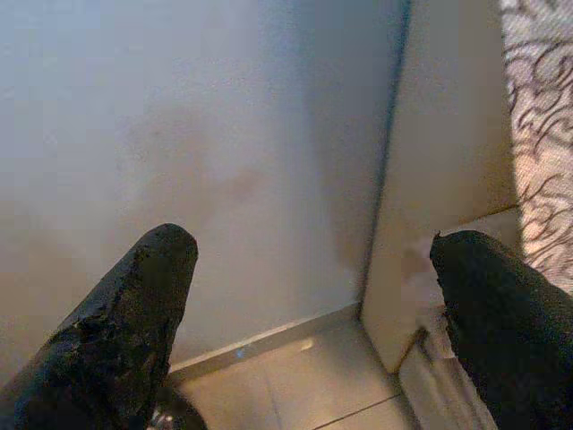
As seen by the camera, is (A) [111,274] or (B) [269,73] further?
(B) [269,73]

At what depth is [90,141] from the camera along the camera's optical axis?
1.028 ft

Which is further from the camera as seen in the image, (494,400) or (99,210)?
(99,210)

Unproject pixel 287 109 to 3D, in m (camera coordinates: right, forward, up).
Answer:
(0.002, 0.351, 0.097)

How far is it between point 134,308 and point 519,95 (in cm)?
17.8

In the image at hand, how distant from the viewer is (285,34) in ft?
0.964

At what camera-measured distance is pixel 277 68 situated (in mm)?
315

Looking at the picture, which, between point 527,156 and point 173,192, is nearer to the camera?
point 527,156

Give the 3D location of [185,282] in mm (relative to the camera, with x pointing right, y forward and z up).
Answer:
(-25, 93, -18)

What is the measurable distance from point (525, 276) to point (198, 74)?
28.3 cm

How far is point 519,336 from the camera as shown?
0.068 metres

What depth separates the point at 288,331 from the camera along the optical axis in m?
0.781

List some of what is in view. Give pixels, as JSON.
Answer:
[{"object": "beige panel", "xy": [447, 180]}]

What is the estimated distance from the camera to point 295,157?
1.320 feet

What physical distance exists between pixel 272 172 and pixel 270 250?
0.150m

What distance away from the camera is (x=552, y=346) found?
6.1 cm

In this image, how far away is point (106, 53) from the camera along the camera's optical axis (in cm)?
26.4

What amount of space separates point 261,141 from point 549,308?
0.325 m
